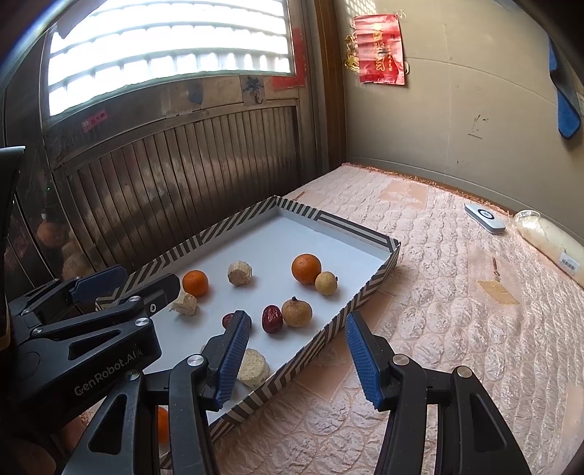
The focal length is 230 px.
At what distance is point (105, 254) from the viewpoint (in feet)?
0.958

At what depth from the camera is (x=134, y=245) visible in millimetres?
340

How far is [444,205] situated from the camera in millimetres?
388

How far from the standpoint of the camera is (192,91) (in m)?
0.305

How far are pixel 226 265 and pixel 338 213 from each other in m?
0.211

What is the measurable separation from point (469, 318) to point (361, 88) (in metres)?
0.768

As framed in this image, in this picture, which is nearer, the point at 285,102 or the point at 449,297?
the point at 449,297

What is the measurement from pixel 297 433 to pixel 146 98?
1.597 feet

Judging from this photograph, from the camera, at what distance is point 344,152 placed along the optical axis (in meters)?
0.761

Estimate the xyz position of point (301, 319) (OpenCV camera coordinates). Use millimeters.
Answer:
(7, 54, 199)

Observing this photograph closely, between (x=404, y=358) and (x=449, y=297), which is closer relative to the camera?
(x=404, y=358)

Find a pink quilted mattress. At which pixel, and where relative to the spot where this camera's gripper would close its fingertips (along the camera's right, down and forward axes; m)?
(456, 311), offset (0.181, 0.021, 0.069)

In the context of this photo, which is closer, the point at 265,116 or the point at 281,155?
the point at 265,116

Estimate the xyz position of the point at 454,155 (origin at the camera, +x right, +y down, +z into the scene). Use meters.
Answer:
(0.520, -0.336, 0.528)

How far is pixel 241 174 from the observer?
19.73 inches

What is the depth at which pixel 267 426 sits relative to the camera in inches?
5.43

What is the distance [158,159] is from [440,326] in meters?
0.487

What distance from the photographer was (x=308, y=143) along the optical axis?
0.648 m
